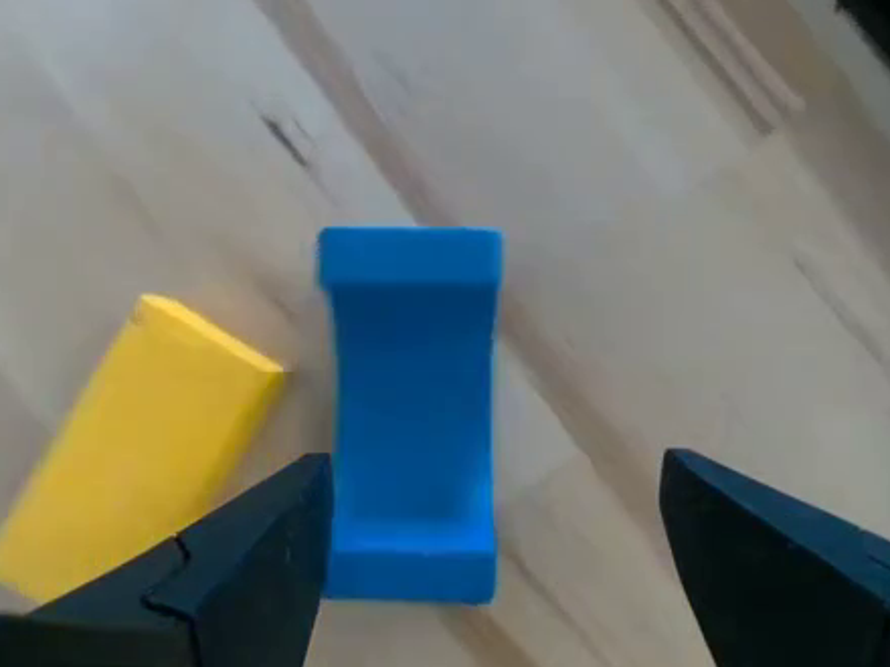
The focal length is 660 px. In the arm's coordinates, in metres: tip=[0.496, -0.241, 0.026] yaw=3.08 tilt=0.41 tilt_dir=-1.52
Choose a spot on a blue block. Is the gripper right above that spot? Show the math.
Blue block: pixel (411, 413)
Going straight down, the gripper lands at: (502, 469)
Error right in the image ≈ -0.017 m
Error up in the image ≈ 0.011 m
Image right, in the arm's axes = (cos(yaw), sin(yaw)) = (cos(3.08), sin(3.08)) = (-0.998, 0.062)
Image up, in the arm's axes = (-sin(yaw), cos(yaw)) = (-0.062, -0.998)
Move = error right × image right + error up × image up = -0.017 × (-0.998, 0.062) + 0.011 × (-0.062, -0.998) = (0.016, -0.012) m
Goal = tip + move = (0.496, -0.241) + (0.016, -0.012) = (0.512, -0.253) m
Length of the move = √(0.016² + (-0.012)²) = 0.02000 m
Lined up (within 0.02 m)? 0.02000 ≥ 0.02, so no
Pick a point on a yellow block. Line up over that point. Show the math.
Yellow block: pixel (138, 445)
Going straight down, the gripper lands at: (502, 469)
Error right in the image ≈ -0.067 m
Error up in the image ≈ 0.004 m
Image right, in the arm's axes = (cos(yaw), sin(yaw)) = (cos(3.08), sin(3.08)) = (-0.998, 0.062)
Image up, in the arm's axes = (-sin(yaw), cos(yaw)) = (-0.062, -0.998)
Move = error right × image right + error up × image up = -0.067 × (-0.998, 0.062) + 0.004 × (-0.062, -0.998) = (0.067, -0.008) m
Goal = tip + move = (0.496, -0.241) + (0.067, -0.008) = (0.563, -0.249) m
Length of the move = √(0.067² + (-0.008)²) = 0.067 m
Lined up before moving (within 0.02 m)? 0.067 ≥ 0.02, so no
